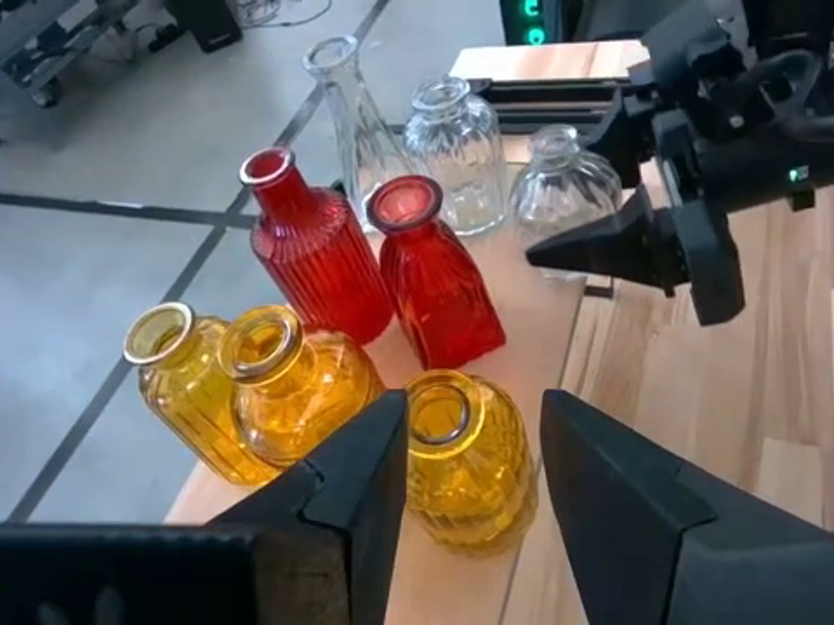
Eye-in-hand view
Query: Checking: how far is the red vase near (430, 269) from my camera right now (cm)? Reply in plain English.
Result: Looks like 28.3 cm.
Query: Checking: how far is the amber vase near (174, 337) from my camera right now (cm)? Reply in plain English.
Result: Looks like 25.5 cm.
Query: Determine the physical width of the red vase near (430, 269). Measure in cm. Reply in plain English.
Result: Around 4.4 cm across.
